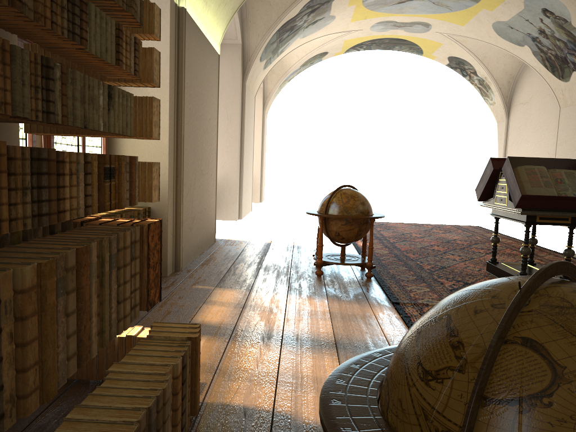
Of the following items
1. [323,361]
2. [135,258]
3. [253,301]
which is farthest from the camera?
[253,301]

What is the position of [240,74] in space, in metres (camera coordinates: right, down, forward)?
(-1.41, -4.48, 14.75)

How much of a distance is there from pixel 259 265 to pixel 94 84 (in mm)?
6175

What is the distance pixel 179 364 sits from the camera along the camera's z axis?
110 inches

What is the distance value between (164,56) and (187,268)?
3.24 metres

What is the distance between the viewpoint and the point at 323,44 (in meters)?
21.0

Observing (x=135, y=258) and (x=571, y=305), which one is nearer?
(x=571, y=305)

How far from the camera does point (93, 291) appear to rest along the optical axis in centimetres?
245

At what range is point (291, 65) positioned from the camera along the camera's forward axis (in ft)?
71.8

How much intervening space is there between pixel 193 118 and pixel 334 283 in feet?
11.8

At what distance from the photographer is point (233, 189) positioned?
49.7ft

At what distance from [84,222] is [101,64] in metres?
1.09

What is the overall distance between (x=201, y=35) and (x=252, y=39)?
21.0 ft

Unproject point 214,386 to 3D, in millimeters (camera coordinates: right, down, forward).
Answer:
(-564, 1222, 3804)

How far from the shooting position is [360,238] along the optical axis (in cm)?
798

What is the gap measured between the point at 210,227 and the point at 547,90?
1553 centimetres

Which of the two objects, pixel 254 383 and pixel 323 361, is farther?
pixel 323 361

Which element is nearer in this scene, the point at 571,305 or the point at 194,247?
the point at 571,305

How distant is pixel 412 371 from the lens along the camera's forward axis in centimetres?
136

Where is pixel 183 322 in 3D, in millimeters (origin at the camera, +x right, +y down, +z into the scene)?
(-1112, 1024, 5316)

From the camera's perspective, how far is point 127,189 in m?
2.90

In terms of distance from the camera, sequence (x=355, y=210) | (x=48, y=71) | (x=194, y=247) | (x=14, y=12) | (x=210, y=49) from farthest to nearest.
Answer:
1. (x=210, y=49)
2. (x=194, y=247)
3. (x=355, y=210)
4. (x=48, y=71)
5. (x=14, y=12)

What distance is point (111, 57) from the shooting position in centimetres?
257
